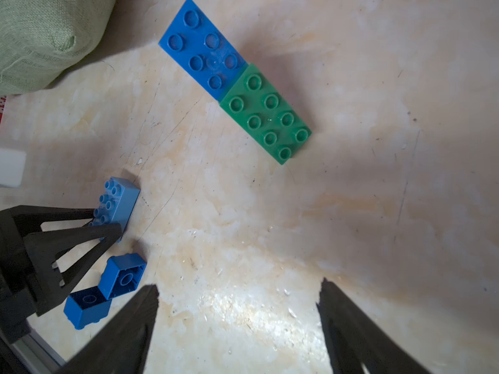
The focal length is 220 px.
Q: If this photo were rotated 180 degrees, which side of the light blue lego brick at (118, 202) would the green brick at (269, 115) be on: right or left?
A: left
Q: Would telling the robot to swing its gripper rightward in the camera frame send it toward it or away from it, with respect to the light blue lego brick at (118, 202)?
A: away from it
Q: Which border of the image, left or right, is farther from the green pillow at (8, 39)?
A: right
